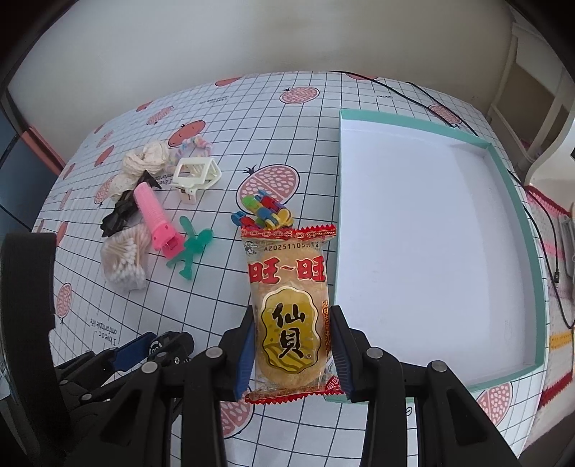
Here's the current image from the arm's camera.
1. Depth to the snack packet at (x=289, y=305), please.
10.6cm
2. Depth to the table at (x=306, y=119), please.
27.0cm
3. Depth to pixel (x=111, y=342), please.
17.8cm
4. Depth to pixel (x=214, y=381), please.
6.6cm
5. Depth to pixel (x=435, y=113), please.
25.4cm
